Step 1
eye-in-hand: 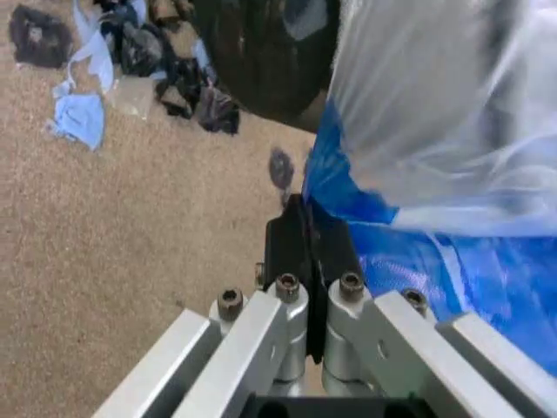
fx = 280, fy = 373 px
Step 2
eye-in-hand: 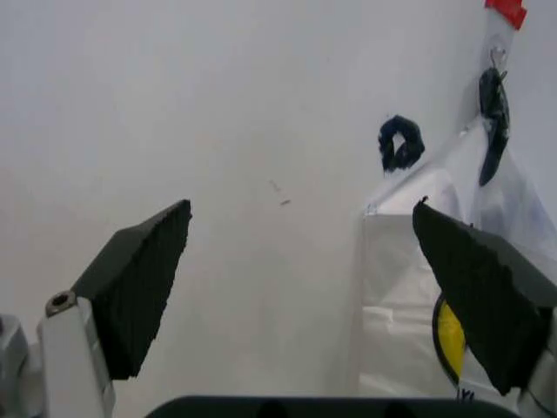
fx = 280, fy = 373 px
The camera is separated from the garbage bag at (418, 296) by thirty-two centimetres.
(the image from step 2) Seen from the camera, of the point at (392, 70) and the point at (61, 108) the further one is the point at (392, 70).
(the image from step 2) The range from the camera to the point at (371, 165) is thirty-five centimetres.
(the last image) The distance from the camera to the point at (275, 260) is thirty-five centimetres.
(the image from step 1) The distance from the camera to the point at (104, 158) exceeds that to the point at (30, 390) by seven centimetres.
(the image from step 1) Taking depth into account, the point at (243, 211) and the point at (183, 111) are sixteen centimetres apart.
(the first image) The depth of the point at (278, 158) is fifty-seven centimetres.
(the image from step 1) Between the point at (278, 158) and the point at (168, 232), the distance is twenty-five centimetres.
